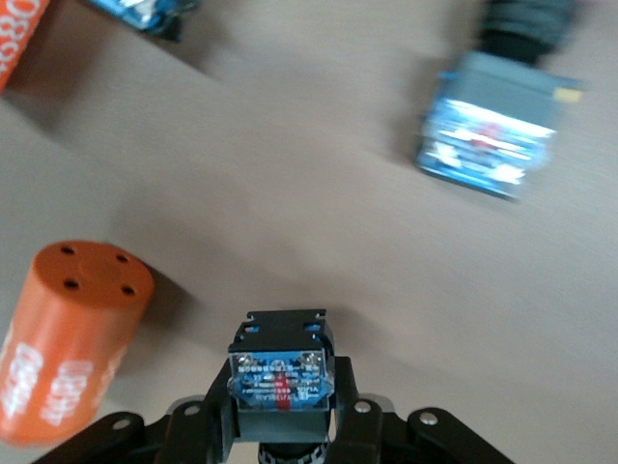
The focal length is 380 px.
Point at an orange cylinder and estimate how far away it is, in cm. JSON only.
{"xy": [72, 338], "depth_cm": 14.1}
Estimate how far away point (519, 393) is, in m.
0.177
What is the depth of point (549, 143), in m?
0.143
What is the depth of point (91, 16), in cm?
14.3
